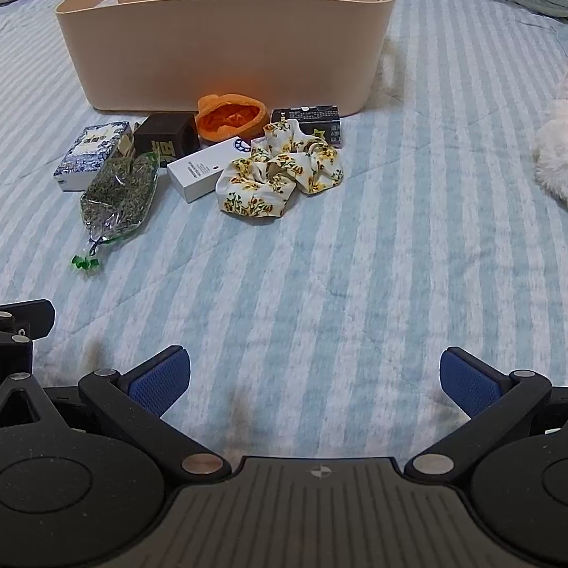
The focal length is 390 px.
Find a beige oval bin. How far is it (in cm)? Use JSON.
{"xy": [228, 44], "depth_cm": 25.9}
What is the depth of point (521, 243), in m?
0.26
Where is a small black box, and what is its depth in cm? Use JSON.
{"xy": [309, 117], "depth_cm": 28.2}
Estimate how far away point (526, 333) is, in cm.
22.4
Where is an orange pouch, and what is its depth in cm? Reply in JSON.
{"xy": [231, 116], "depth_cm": 29.8}
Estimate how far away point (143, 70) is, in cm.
27.9
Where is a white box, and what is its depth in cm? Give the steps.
Pixel: (207, 169)
Edge pixels: (172, 186), (249, 152)
Apparent span = √((249 - 172)² + (186 - 152)²) = 84 px
Physical span ≈ 6.0 cm
Depth = focal length · physical span / apparent span = 390 · 6.0 / 84 = 27.9 cm
